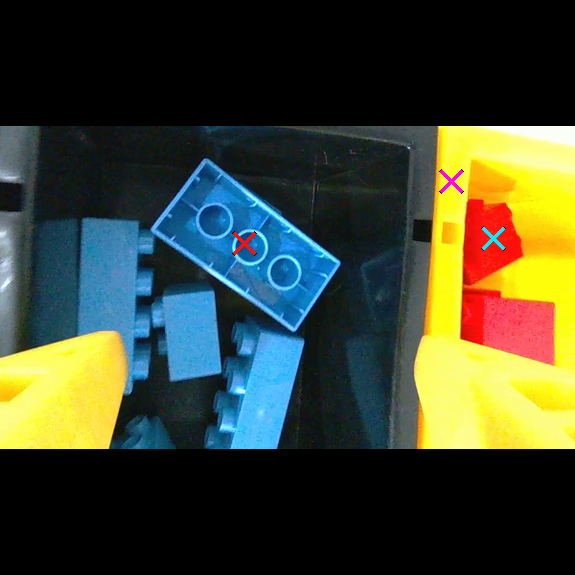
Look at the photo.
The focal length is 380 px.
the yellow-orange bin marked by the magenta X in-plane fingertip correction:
0.056 metres to the right, 0.031 metres up.
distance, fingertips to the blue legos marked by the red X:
0.052 metres.
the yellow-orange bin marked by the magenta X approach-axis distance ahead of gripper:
0.042 metres.
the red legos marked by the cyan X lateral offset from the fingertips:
0.114 metres to the right.
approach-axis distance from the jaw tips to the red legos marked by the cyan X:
0.101 metres.
